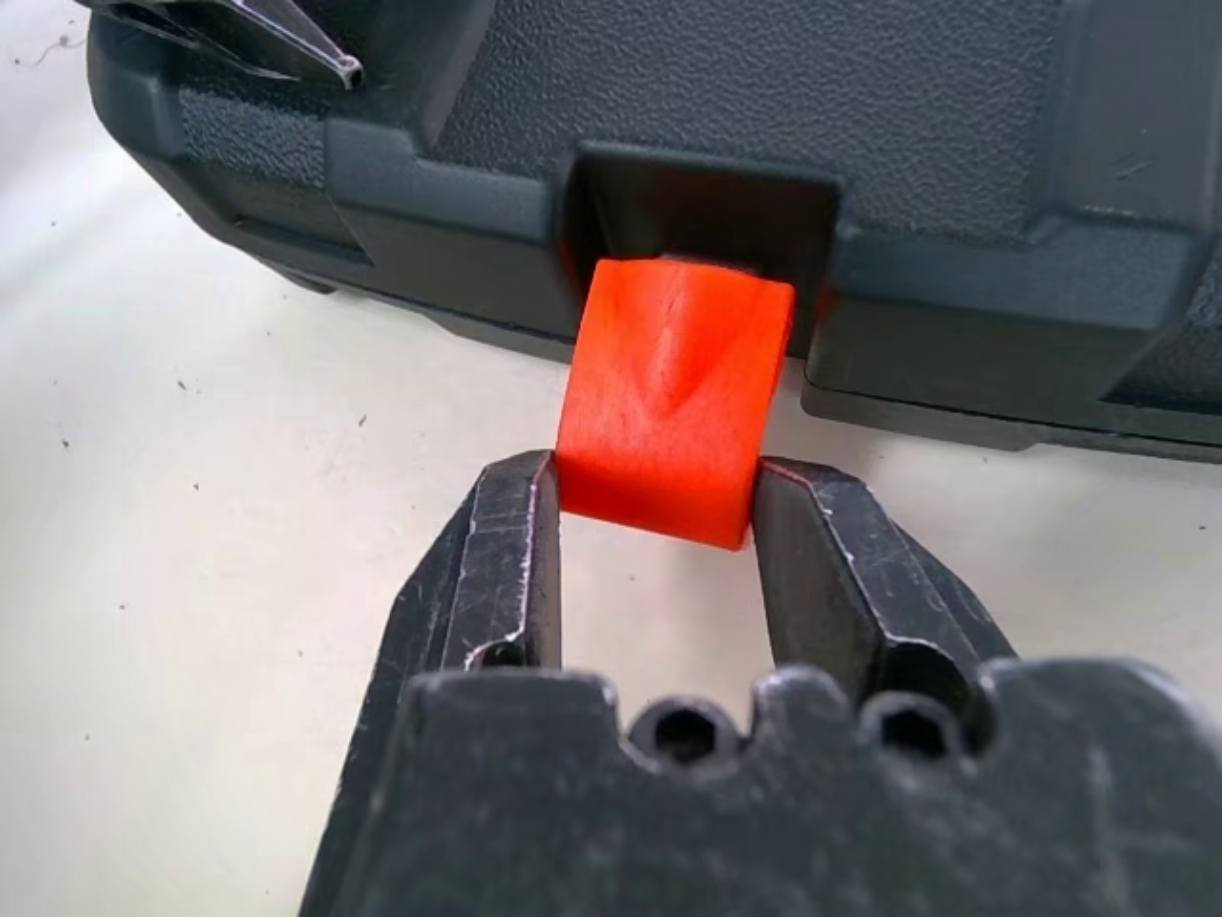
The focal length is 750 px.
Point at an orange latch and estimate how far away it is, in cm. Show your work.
Location: (674, 402)
Edge pixels: (642, 530), (698, 262)
Span in pixels = √((698 − 642)² + (530 − 262)²) = 274 px
Real span ≈ 3.6 cm
Distance = focal length × real span ÷ span in pixels = 750 × 3.6 ÷ 274 = 9.9 cm
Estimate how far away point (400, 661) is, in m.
0.063
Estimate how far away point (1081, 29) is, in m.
0.089
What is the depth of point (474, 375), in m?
0.148
